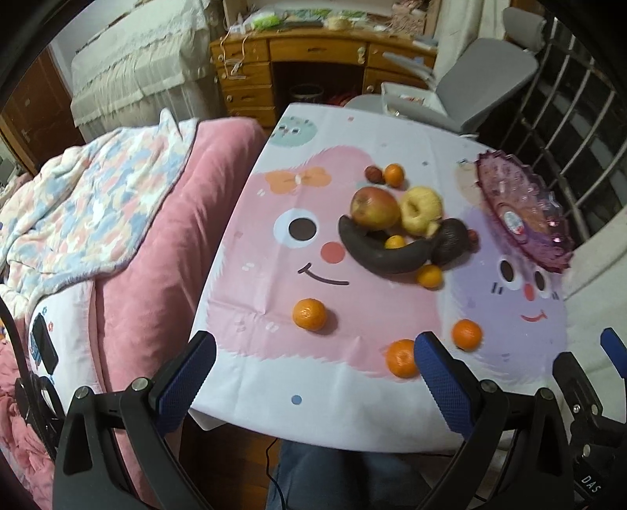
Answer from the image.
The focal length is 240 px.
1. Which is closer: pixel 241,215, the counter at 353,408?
counter at 353,408
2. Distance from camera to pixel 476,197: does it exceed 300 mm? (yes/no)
Yes.
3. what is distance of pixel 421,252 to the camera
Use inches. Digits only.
10.6
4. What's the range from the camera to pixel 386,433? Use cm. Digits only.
23.8
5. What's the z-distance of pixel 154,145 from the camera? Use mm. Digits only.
648
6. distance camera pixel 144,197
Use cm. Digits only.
55.3
